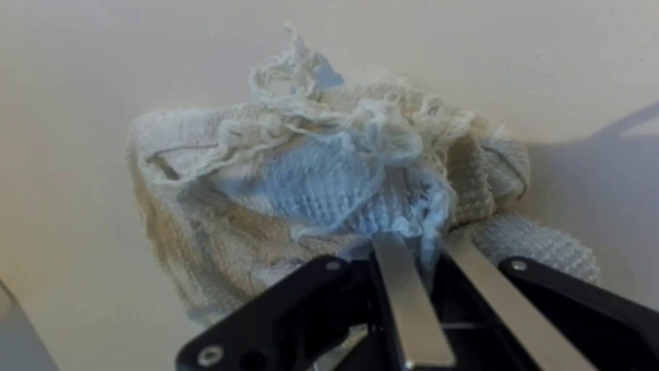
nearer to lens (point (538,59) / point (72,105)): Point (538,59)
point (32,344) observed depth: 13 inches
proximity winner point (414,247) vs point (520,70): Point (414,247)
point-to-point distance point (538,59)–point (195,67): 6 inches
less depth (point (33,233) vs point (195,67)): Point (195,67)
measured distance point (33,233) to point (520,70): 12 inches
